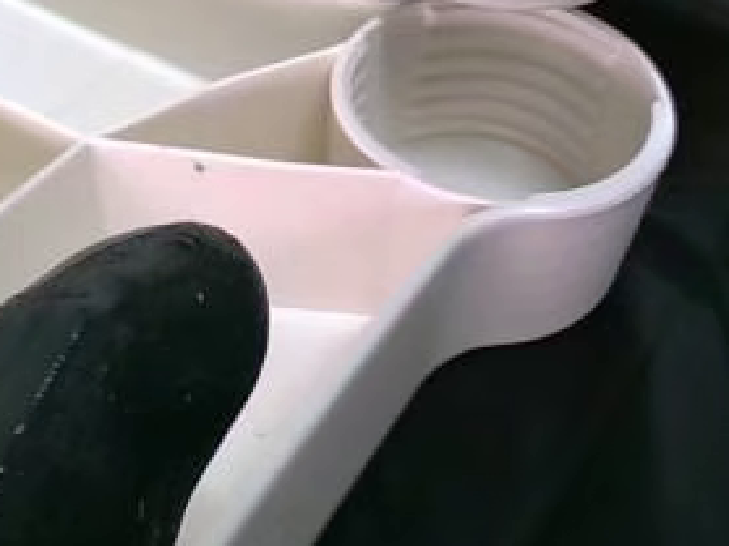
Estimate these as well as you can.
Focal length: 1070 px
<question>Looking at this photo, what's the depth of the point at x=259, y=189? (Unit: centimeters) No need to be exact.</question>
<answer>Around 16 cm.</answer>
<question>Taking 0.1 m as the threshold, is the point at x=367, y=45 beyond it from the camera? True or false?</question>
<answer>True.</answer>
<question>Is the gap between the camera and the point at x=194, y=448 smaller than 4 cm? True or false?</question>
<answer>False.</answer>
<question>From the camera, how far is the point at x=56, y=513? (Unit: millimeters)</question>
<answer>Around 67 mm.</answer>
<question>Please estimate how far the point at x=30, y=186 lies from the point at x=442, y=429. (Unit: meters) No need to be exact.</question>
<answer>Around 0.07 m.</answer>
